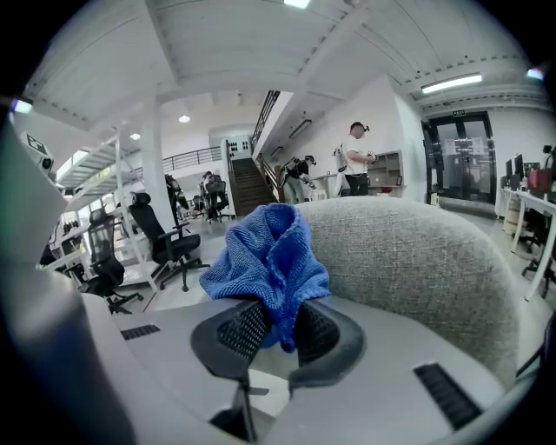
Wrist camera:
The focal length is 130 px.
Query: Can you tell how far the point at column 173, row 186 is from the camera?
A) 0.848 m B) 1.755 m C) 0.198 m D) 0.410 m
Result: B) 1.755 m
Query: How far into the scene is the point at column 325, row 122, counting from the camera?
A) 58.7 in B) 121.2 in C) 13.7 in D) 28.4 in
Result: B) 121.2 in
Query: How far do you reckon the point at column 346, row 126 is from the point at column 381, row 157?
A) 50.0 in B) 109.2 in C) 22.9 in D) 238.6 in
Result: A) 50.0 in
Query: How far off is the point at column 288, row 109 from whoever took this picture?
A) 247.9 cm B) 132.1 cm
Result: A) 247.9 cm
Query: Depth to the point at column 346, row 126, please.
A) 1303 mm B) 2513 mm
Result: B) 2513 mm
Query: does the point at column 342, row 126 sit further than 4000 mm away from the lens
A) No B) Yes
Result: A) No
